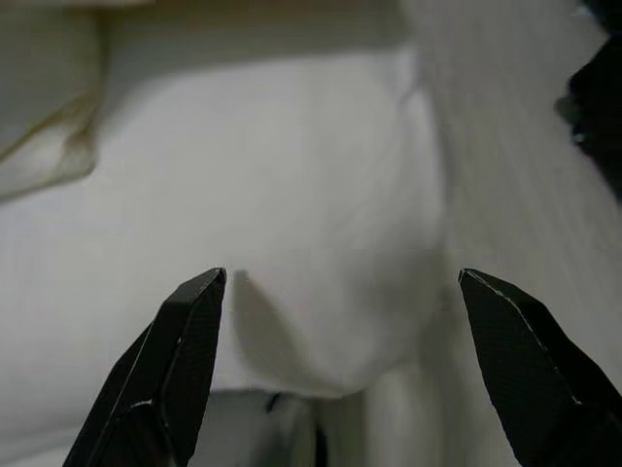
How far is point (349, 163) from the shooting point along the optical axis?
0.139 metres

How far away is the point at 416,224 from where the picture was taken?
15.0cm

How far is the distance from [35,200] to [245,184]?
2.78 inches

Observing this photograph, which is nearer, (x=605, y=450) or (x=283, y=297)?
(x=605, y=450)

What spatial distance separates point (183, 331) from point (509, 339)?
0.071 m

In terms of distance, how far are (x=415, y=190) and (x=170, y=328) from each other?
0.337 feet

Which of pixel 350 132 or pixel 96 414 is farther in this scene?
pixel 350 132

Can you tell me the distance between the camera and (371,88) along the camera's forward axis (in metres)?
0.150

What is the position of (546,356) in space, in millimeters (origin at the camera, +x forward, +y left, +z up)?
(75, -45, -25)

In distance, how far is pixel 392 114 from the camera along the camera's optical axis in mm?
150

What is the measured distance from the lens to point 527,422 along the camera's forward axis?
0.080 meters

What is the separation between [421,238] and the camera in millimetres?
151

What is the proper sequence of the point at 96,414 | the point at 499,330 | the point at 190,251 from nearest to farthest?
the point at 96,414 → the point at 499,330 → the point at 190,251

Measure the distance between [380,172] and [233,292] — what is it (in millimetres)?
66

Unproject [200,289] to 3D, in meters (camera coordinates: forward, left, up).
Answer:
(0.095, 0.027, -0.016)

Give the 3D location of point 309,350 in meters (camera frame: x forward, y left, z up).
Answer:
(0.141, 0.001, -0.045)

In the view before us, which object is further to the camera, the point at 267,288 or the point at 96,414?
the point at 267,288

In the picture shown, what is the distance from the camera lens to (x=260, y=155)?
135 millimetres

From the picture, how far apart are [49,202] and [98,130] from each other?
3.0 centimetres

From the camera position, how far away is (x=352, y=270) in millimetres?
139

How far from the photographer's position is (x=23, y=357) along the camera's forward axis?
0.418 feet

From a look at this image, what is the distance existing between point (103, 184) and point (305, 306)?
0.080 metres

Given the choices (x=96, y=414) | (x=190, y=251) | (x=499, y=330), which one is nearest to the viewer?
(x=96, y=414)
